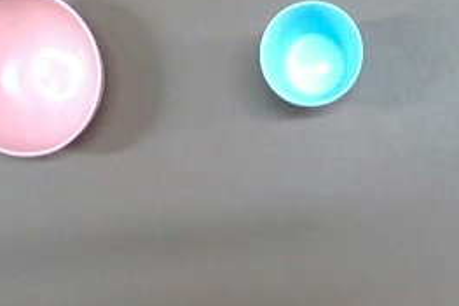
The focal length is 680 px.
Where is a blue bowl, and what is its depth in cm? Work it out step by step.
Pixel: (309, 53)
Endpoints: (311, 0), (311, 105)
Size in pixels = 105 - 0 = 105 px
Actual size ~ 8.3 cm
Depth = focal length * actual size / size in pixels = 680 * 8.3 / 105 = 53.8 cm
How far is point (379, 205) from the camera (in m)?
0.595
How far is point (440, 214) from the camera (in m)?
0.591
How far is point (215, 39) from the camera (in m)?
0.585
